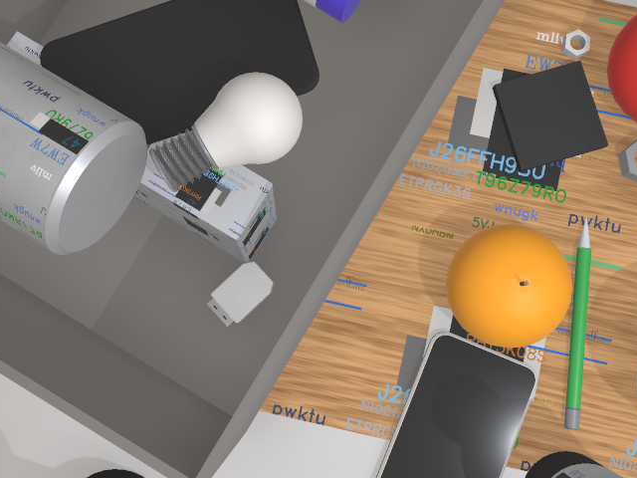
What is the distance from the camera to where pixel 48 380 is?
34.3 cm

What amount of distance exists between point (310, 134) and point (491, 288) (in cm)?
16.2

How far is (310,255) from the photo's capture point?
1.641 ft

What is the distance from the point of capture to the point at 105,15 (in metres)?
0.519

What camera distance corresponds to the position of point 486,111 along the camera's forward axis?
0.509m

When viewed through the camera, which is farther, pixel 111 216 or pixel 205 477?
pixel 111 216

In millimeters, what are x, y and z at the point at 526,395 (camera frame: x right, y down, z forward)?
(133, 100, 483)

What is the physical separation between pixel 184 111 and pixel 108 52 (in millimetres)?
52

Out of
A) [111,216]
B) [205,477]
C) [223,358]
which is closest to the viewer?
[205,477]

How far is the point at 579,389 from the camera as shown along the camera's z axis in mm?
482

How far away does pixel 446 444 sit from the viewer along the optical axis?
48.1cm

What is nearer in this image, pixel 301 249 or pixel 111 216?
pixel 111 216

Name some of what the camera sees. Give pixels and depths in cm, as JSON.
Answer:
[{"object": "pen", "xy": [578, 331], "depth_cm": 48.5}, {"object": "phone", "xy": [183, 58], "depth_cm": 40.7}, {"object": "plug", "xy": [241, 293], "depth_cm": 48.6}, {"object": "can", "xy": [21, 138], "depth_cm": 33.8}]

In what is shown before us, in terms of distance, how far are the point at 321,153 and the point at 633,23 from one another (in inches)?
8.27

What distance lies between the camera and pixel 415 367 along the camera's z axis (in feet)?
1.622

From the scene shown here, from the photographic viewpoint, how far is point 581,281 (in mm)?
488

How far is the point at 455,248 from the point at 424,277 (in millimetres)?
28

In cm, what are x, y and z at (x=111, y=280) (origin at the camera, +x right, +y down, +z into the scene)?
(-13.6, 2.7, 50.2)
